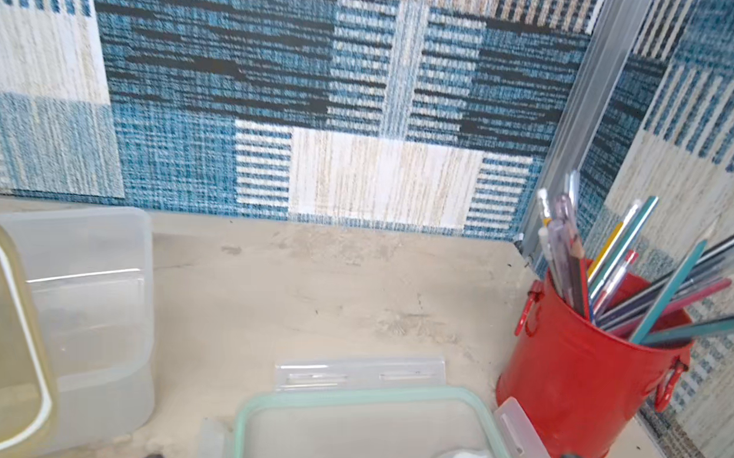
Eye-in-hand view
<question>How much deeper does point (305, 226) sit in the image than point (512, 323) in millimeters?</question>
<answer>102</answer>
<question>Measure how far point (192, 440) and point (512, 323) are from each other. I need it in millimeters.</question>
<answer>318</answer>
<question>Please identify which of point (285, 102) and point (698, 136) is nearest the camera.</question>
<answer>point (698, 136)</answer>
